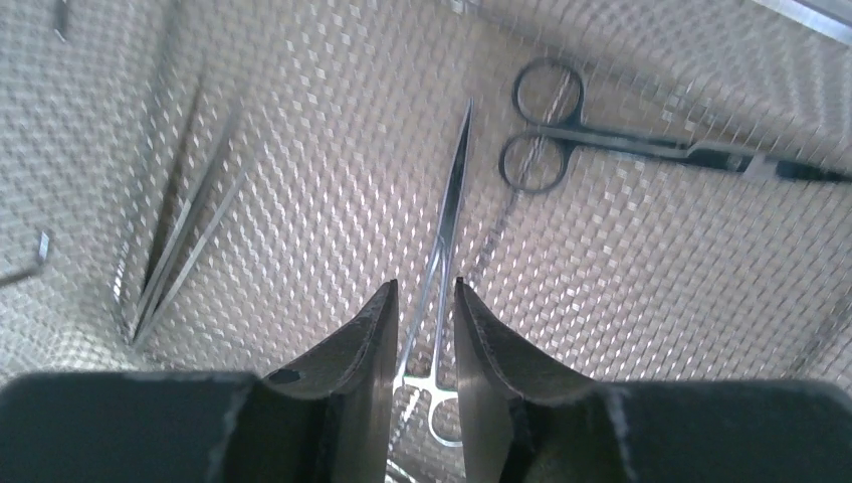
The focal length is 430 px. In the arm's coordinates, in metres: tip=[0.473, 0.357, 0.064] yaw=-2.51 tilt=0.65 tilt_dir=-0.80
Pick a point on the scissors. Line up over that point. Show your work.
Scissors: at (719, 156)
Going straight down, the gripper lands at: (435, 255)
Gap right in the picture ≈ 0.112 m
Gap up in the picture ≈ 0.045 m
Picture right, in the arm's axes = (cos(yaw), sin(yaw)) = (cos(-2.51), sin(-2.51)) = (-0.807, -0.590)
Picture up, in the arm's axes = (-sin(yaw), cos(yaw)) = (0.590, -0.807)
Move = gap right × picture right + gap up × picture up = 0.112 × (-0.807, -0.590) + 0.045 × (0.590, -0.807) = (-0.064, -0.102) m
Target = tip + move = (0.473, 0.357) + (-0.064, -0.102) = (0.409, 0.255) m
Length of the move = √((-0.064)² + (-0.102)²) = 0.120 m
Lined up to begin with (within 0.02 m)? 0.120 ≥ 0.02, so no
